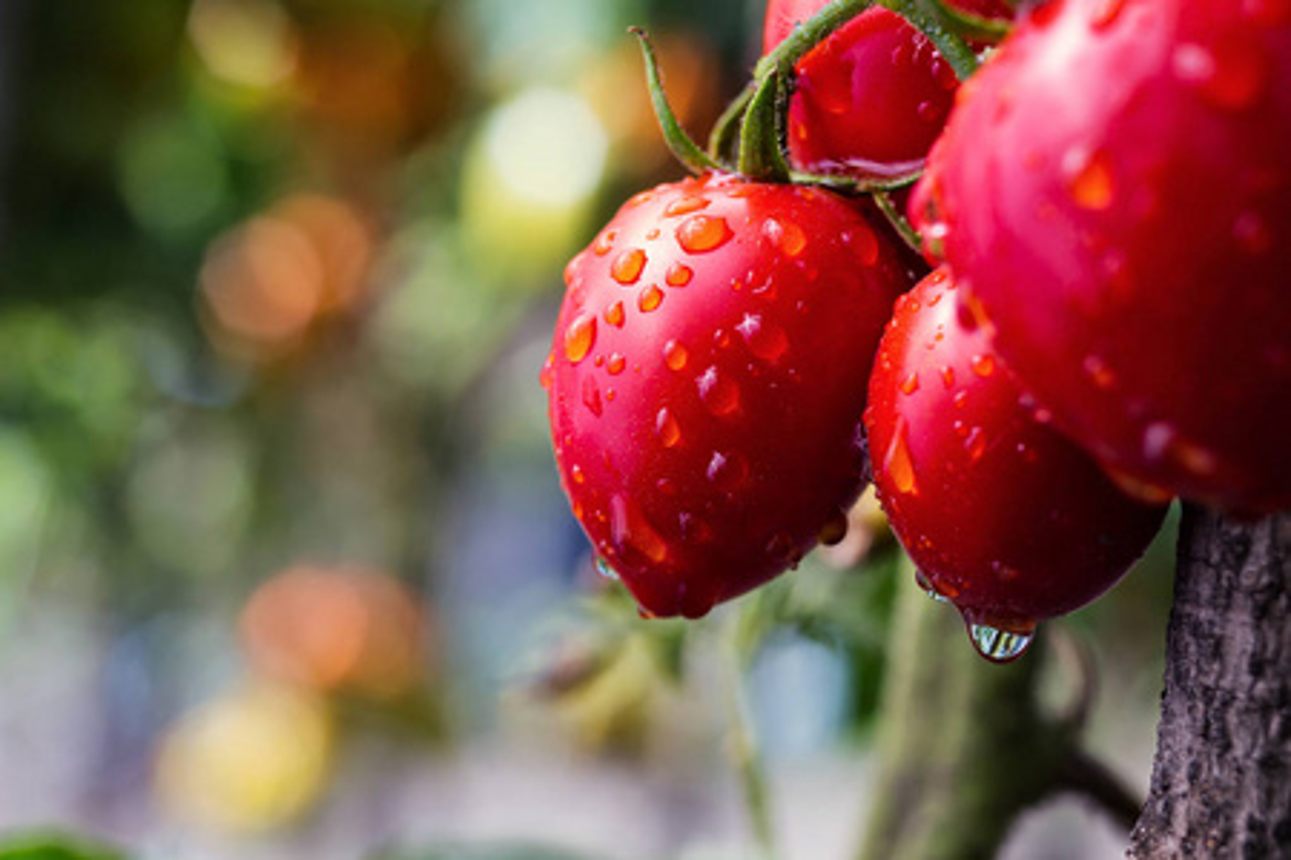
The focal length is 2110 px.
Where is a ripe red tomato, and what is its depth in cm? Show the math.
Position in the image: (715, 382)
Endpoints: (652, 612), (773, 187)
Size in the image = √((773 - 652)² + (612 - 187)²) = 442 px
Physical size ≈ 5.8 cm
Distance from the camera = focal length × physical size / size in the image = 2110 × 5.8 / 442 = 27.7 cm
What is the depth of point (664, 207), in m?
0.29
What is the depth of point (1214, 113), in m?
0.21
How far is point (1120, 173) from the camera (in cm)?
21.8
